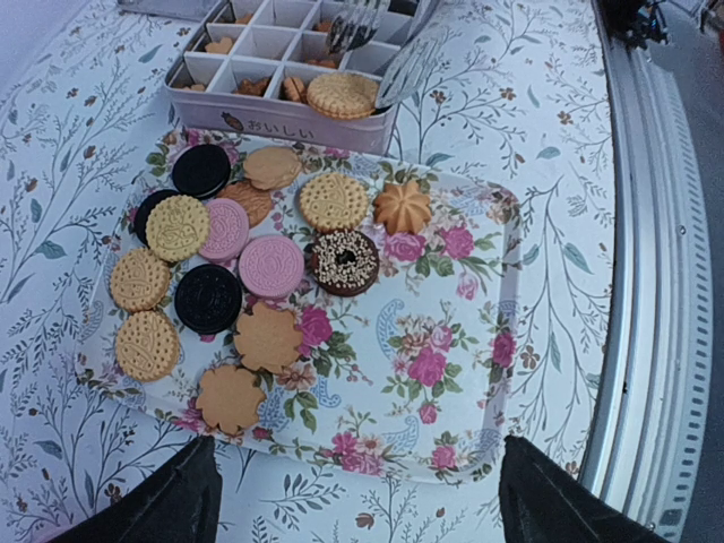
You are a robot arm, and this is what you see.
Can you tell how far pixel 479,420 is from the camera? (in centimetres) 23.3
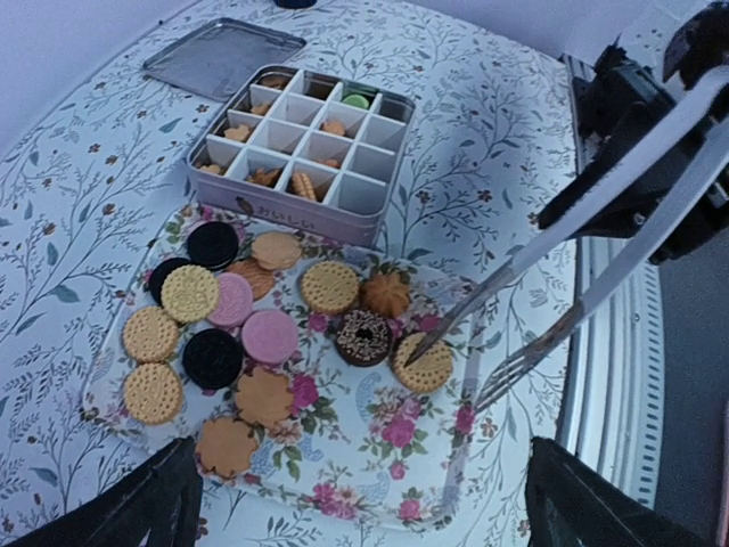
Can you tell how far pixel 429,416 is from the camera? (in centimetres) 28.5
